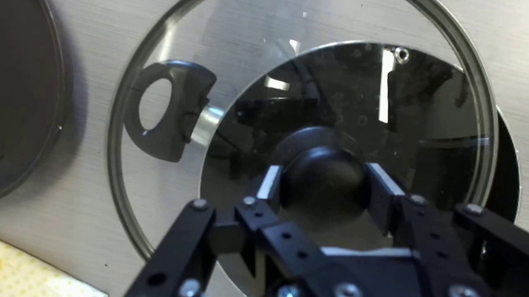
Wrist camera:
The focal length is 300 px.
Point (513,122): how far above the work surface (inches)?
approx. 0.0 inches

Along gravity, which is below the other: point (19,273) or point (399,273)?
point (19,273)

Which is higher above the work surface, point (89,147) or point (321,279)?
point (321,279)

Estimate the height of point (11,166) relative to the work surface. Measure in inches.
approx. 1.0 inches

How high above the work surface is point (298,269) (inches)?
approx. 10.4 inches

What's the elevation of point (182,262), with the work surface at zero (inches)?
approx. 10.2 inches

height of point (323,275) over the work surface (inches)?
approx. 10.5 inches

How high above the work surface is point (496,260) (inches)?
approx. 9.2 inches

